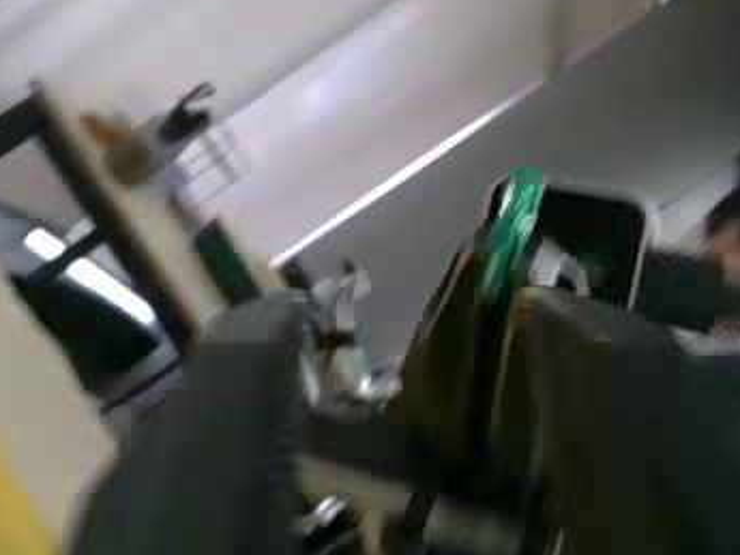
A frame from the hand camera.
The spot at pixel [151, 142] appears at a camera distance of 135.2 centimetres.
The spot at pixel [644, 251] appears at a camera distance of 21.0 centimetres.
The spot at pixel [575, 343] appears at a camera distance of 8.6 centimetres.
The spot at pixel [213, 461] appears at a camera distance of 6.4 centimetres.
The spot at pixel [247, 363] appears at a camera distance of 7.6 centimetres.
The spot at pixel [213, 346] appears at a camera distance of 8.1 centimetres.
